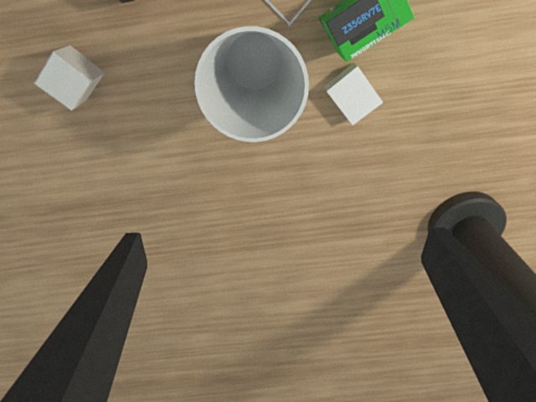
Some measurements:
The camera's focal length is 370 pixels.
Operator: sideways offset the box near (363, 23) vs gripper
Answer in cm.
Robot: Right 8.1 centimetres
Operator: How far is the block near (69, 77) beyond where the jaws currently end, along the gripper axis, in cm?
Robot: 25.1 centimetres
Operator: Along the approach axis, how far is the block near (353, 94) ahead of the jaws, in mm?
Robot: 265 millimetres
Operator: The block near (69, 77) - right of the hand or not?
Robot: No
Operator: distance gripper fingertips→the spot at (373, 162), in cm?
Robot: 32.8 centimetres
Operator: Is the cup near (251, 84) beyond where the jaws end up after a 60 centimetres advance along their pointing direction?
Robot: No
